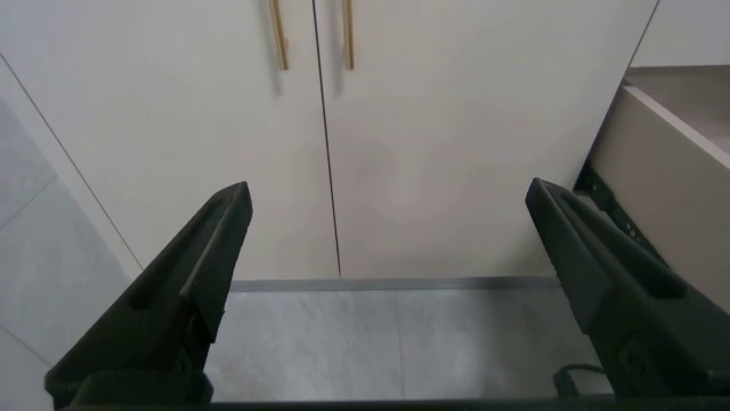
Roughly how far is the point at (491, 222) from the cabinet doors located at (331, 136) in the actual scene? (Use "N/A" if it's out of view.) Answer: Looks like 33.6 cm.
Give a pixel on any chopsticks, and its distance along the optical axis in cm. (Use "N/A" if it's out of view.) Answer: N/A
